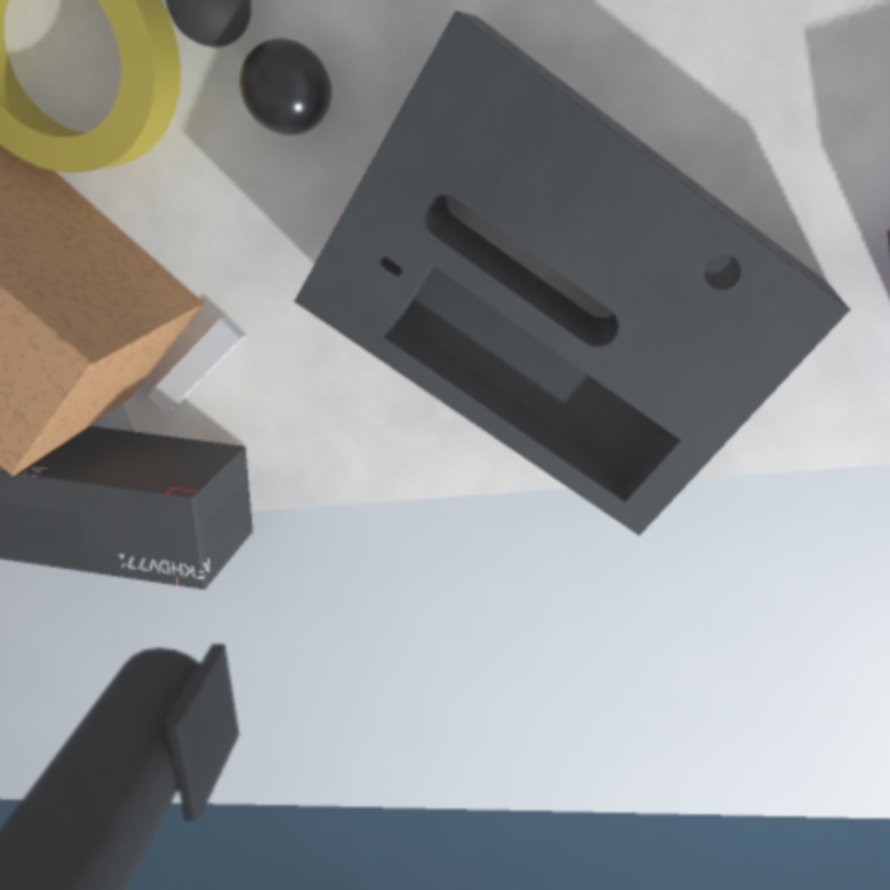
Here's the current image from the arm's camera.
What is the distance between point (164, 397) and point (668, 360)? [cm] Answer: around 29.1 centimeters
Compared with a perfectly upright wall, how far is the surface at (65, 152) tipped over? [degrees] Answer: around 90°
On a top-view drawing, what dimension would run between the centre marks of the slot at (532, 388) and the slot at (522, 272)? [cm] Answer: around 5.6 centimeters
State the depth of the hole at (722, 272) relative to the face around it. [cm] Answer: around 0.4 centimeters
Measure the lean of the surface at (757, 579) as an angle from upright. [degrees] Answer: around 90°
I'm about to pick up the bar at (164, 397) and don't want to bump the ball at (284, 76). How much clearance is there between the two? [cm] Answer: around 11.0 centimeters
